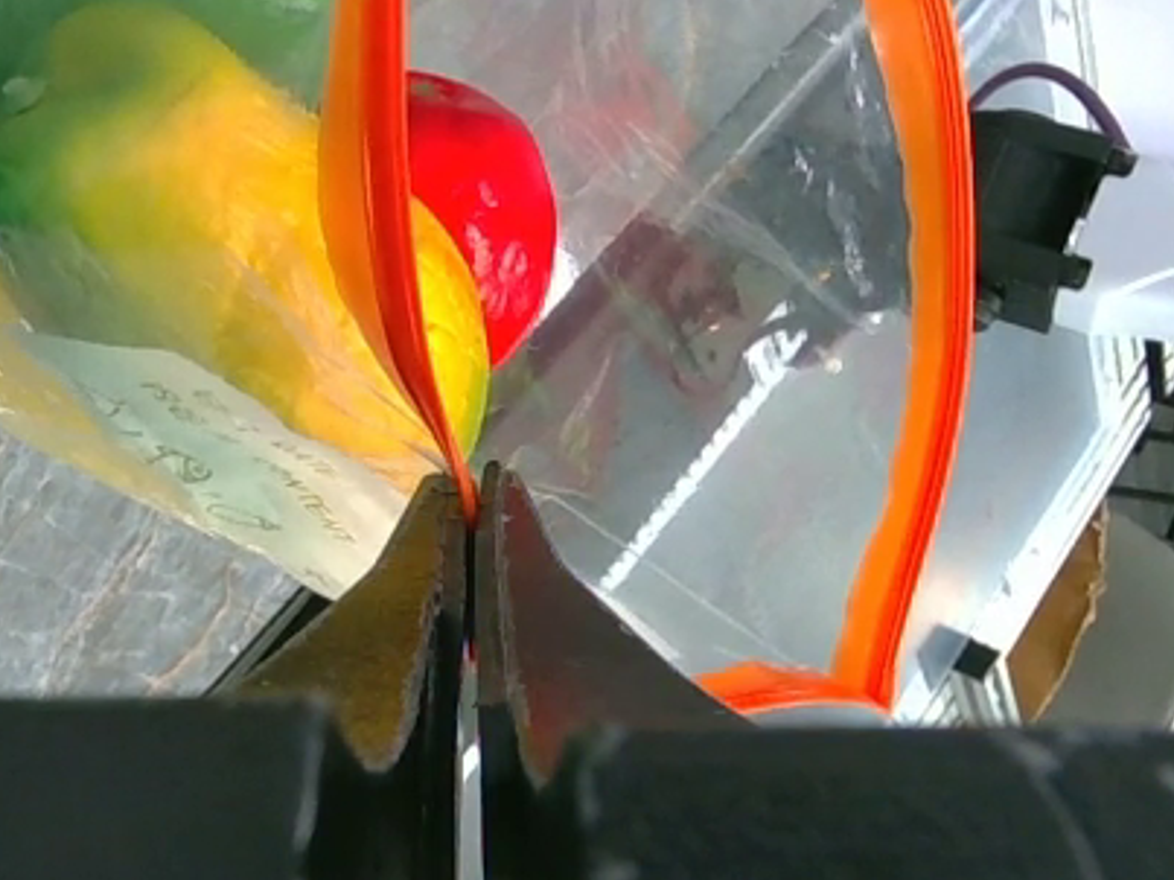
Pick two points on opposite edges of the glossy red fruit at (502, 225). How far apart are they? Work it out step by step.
Real size ≈ 6.0 cm
Opposite edges: (433, 77), (541, 309)
Size in the image = √((541 - 433)² + (309 - 77)²) = 256 px
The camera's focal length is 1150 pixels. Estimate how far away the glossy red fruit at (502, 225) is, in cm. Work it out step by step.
Distance from the camera = focal length · real size / size in the image = 1150 · 6.0 / 256 = 27.0 cm
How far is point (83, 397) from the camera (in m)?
0.173
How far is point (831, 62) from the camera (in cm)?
55.0
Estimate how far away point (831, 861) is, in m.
0.033
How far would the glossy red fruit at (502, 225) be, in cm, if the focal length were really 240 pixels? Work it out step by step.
Distance from the camera = focal length · real size / size in the image = 240 · 6.0 / 256 = 5.6 cm
